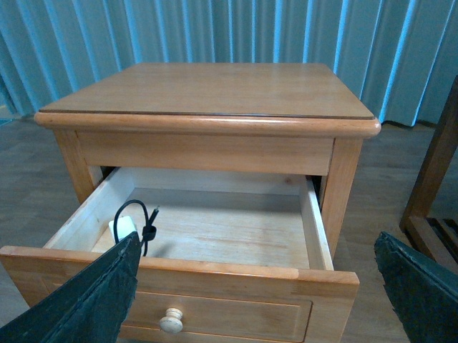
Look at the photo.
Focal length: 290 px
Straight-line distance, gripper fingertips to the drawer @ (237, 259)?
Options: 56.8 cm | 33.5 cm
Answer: 33.5 cm
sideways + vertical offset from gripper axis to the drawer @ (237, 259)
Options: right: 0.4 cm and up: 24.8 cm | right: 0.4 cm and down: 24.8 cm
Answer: right: 0.4 cm and down: 24.8 cm
